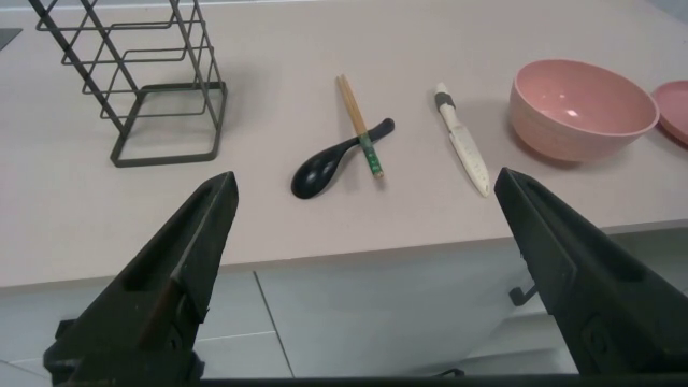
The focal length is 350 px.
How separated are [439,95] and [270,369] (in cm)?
58.7

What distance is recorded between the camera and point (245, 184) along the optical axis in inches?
15.22

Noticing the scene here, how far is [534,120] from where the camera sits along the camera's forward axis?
0.384 meters

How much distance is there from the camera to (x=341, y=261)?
0.341 meters

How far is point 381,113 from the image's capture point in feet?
1.579

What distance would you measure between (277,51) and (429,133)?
309 mm

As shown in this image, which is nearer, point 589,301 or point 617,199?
point 589,301

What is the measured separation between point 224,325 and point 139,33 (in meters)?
0.525

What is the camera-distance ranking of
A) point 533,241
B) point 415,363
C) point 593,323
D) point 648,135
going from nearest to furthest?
point 593,323
point 533,241
point 648,135
point 415,363

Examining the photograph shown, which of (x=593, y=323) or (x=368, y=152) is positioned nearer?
(x=593, y=323)

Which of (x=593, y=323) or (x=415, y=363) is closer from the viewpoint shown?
(x=593, y=323)

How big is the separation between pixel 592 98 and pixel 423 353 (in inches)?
22.35

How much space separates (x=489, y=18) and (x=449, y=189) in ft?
1.682

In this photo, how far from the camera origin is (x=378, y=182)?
392mm

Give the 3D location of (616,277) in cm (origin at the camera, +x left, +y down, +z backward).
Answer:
(-6.3, 1.8, -8.1)

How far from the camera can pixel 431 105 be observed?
498 mm

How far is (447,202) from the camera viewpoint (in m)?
0.375

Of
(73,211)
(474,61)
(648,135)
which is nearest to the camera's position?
(73,211)

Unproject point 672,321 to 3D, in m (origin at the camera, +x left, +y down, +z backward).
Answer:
(-0.065, 0.024, -0.069)

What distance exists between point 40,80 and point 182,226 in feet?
2.034

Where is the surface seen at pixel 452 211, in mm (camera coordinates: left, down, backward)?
(-113, 13, -367)

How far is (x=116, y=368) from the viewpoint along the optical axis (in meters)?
0.063

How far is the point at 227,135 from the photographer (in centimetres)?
44.0
